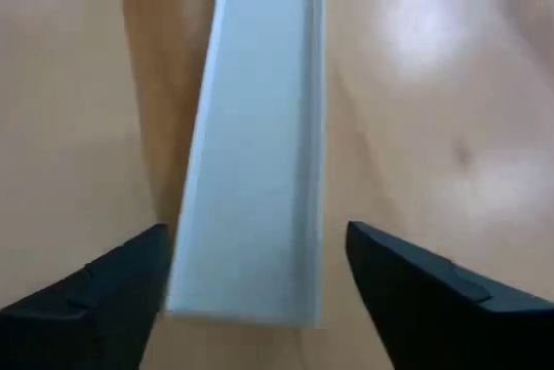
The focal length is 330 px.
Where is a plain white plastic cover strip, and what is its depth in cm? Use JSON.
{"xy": [246, 261], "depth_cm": 12.3}
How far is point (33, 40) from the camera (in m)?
0.139
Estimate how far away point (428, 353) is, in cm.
7.0
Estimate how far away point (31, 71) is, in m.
0.135
